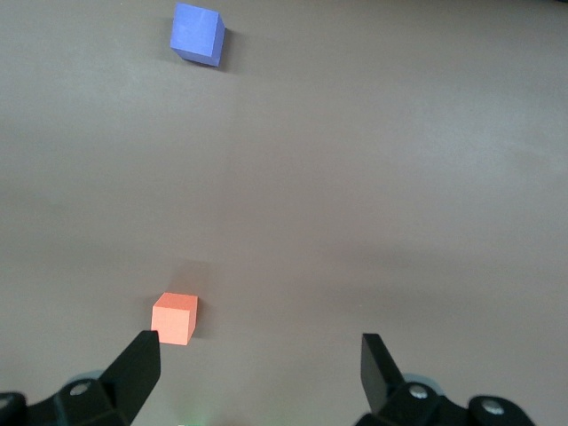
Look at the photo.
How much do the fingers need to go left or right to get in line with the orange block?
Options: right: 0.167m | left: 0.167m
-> left: 0.167m
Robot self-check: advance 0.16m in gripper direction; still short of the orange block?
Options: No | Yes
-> Yes
